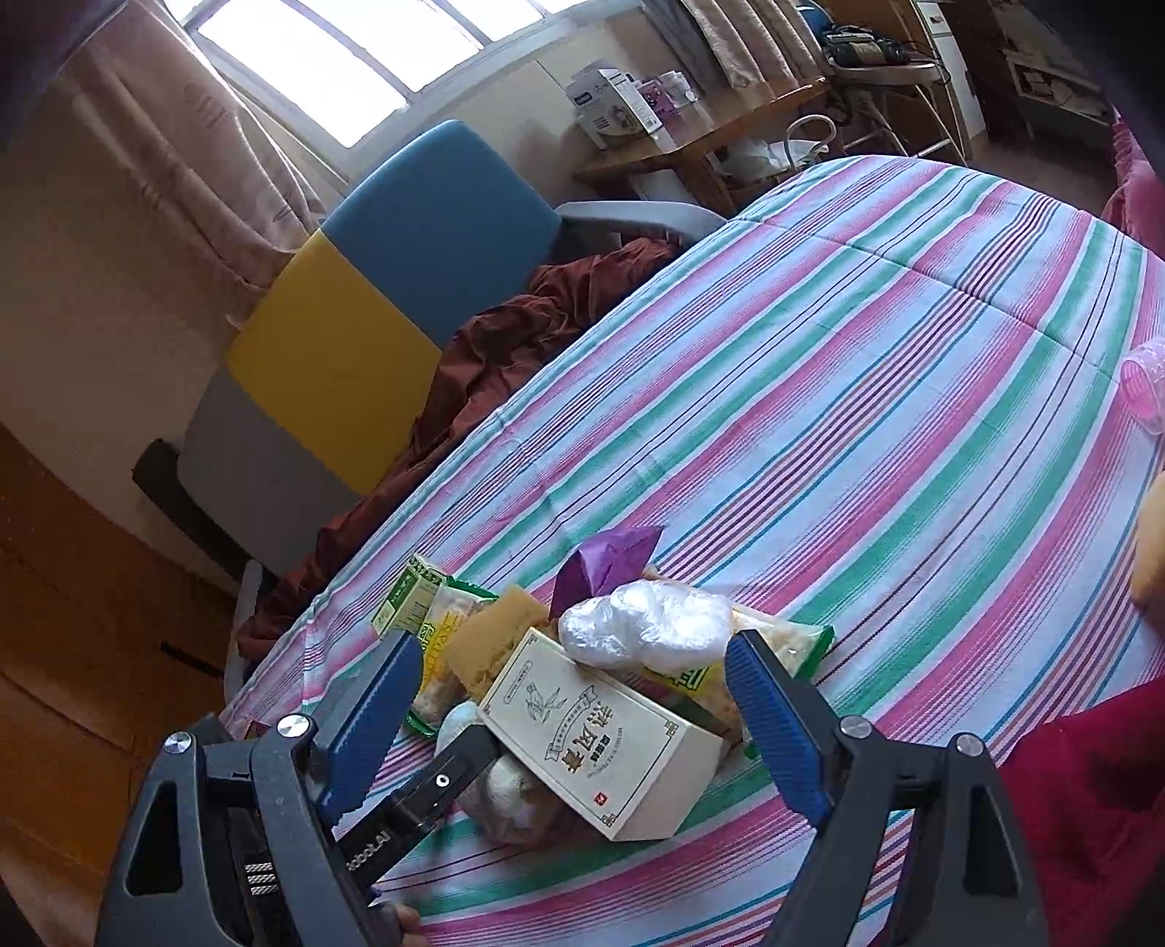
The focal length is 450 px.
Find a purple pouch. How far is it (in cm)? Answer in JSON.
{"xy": [609, 560], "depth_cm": 20.3}
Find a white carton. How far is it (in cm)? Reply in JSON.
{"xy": [628, 764], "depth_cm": 13.8}
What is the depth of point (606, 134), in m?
0.842
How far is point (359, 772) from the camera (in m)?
0.070
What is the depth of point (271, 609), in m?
0.624
